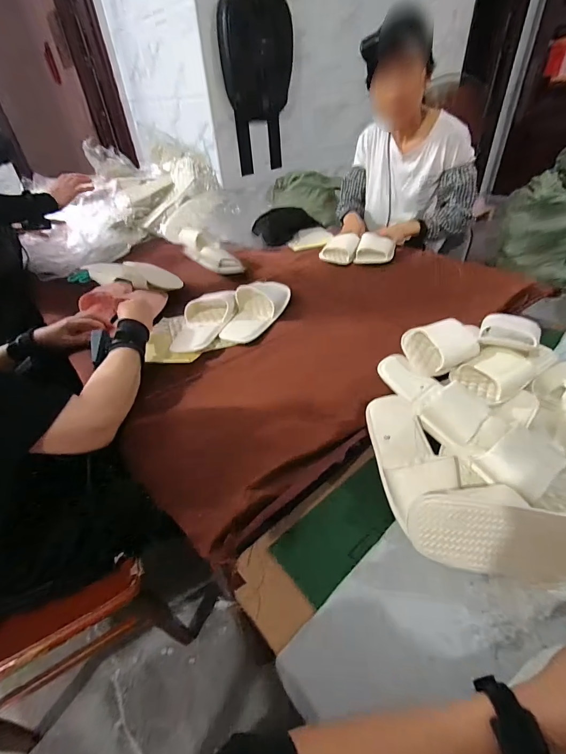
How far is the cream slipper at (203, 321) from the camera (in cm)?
76.0
